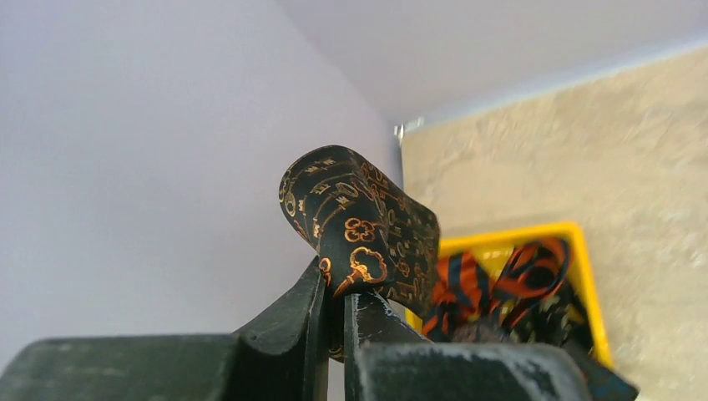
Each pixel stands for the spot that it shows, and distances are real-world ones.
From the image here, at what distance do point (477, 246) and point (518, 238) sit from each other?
57 millimetres

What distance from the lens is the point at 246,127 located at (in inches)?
14.34

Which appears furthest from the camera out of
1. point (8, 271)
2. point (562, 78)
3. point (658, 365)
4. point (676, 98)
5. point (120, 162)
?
point (562, 78)

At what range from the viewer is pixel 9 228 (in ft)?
0.653

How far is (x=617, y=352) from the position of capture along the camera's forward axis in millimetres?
445

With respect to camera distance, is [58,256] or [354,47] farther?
[354,47]

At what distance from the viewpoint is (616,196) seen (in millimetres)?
490

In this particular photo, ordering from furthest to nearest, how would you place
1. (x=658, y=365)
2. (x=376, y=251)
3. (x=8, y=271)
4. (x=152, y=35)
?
(x=658, y=365) → (x=152, y=35) → (x=8, y=271) → (x=376, y=251)

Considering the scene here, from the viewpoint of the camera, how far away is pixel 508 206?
0.559 metres

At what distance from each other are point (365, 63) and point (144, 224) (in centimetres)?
38.0

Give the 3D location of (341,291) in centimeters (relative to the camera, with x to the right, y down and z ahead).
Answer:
(-0.5, 2.5, 10.3)

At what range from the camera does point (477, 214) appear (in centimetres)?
57.8

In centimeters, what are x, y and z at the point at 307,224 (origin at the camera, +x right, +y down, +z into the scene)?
(-1.8, 0.8, 13.0)

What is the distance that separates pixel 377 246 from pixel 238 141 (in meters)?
0.277

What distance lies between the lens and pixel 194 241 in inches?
11.74

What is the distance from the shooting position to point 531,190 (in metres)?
0.547

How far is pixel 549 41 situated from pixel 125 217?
535 mm

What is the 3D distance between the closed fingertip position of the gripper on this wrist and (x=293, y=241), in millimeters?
266

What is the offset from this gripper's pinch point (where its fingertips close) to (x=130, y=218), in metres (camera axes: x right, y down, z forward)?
(-0.156, -0.012, 0.108)

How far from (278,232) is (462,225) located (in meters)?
0.323

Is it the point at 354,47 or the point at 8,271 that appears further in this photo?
the point at 354,47

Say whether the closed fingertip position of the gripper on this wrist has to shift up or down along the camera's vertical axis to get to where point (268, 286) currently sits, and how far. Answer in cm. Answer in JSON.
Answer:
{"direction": "down", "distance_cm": 6.2}

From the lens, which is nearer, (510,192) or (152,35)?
(152,35)

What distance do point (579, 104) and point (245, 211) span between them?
20.19 inches

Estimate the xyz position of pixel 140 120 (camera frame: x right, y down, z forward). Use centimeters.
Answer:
(-16.4, -6.1, 27.0)

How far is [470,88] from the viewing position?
582 mm

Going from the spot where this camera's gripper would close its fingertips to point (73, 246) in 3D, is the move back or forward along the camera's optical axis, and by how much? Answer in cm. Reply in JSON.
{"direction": "forward", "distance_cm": 7.6}
